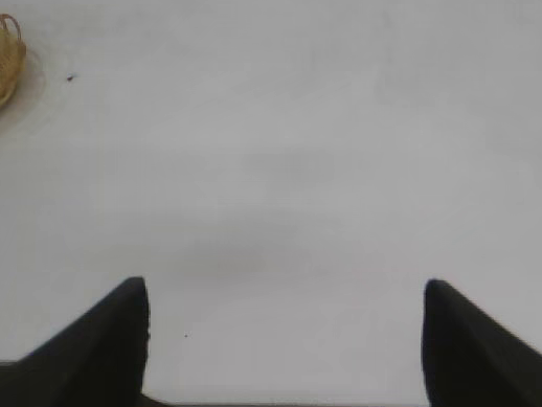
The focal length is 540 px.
What depth does the camera see point (45,98) at?
(1) 42 cm (2) 29 cm (3) 61 cm (4) 90 cm
1
What depth does the camera see point (29,92) at?
(1) 87 cm (2) 61 cm (3) 125 cm (4) 42 cm
4
What depth does the camera see point (523,54) at?
(1) 92 cm (2) 20 cm (3) 43 cm (4) 9 cm
3
What depth does the camera see point (438,127) at?
(1) 20 cm (2) 40 cm (3) 10 cm
2
What depth does the camera see point (109,235) at?
(1) 62 cm (2) 105 cm (3) 36 cm (4) 21 cm
3
What depth does the camera see point (166,160) at?
(1) 23 cm (2) 115 cm (3) 67 cm (4) 39 cm
4
